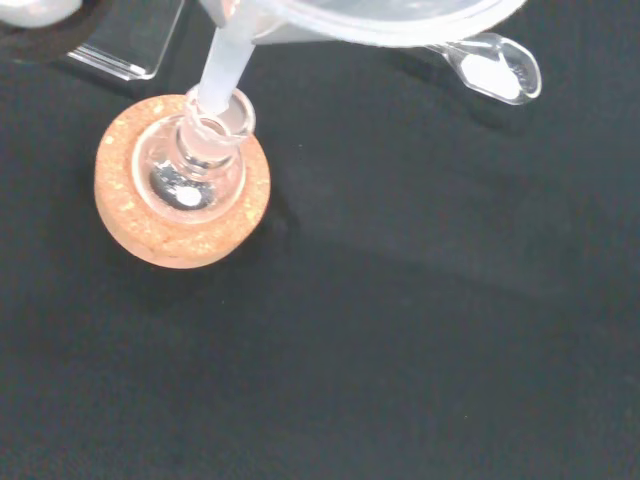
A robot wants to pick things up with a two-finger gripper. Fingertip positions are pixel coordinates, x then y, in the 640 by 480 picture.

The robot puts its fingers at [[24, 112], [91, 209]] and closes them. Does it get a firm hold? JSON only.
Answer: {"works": false, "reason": "finger_hits_object"}

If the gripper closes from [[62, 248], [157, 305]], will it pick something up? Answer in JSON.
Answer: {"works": false, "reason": "misses"}

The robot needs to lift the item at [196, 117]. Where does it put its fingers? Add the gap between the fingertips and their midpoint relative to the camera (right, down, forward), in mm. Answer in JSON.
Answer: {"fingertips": [[169, 56], [262, 109]], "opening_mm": 33, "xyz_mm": [-34, -52, 200]}

